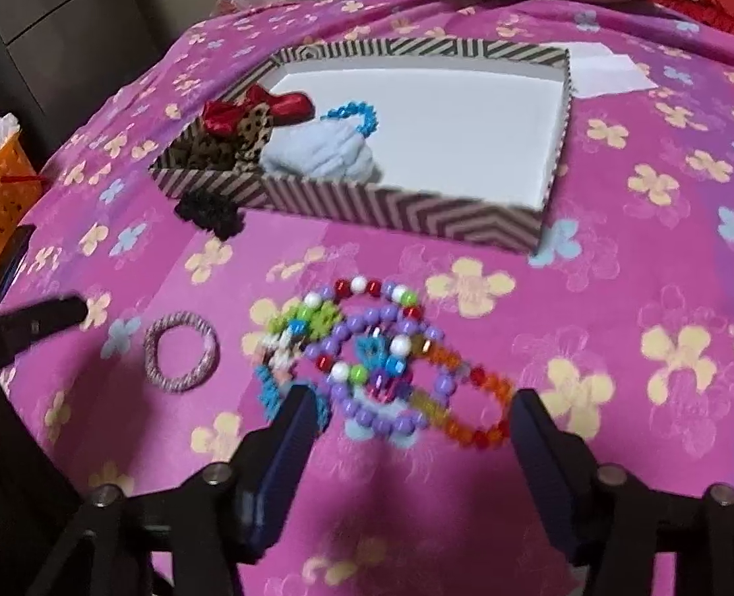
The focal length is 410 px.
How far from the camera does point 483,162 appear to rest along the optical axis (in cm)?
26.2

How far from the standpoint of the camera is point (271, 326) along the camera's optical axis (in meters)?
0.216

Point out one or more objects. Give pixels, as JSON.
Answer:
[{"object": "bead bracelets", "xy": [382, 361]}]

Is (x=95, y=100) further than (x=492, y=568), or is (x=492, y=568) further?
(x=95, y=100)

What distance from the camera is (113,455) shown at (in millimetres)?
203

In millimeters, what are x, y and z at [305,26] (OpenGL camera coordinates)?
(-117, 460, -570)

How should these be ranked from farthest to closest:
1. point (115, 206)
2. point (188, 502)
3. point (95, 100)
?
point (95, 100), point (115, 206), point (188, 502)

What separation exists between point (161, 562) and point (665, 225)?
1.156ft

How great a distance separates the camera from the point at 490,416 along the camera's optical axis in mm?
169

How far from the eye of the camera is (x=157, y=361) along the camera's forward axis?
0.772 ft

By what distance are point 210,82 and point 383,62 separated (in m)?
0.247

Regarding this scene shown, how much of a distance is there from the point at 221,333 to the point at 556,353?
188mm

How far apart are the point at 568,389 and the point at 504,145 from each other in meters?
0.186

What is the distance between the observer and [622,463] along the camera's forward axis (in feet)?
0.458

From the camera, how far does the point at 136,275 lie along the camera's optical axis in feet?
0.954

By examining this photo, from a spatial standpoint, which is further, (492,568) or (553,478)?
(492,568)

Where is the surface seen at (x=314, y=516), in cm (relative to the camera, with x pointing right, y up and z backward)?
(-2.6, -9.8, -16.3)

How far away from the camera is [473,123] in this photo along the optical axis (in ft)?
0.954
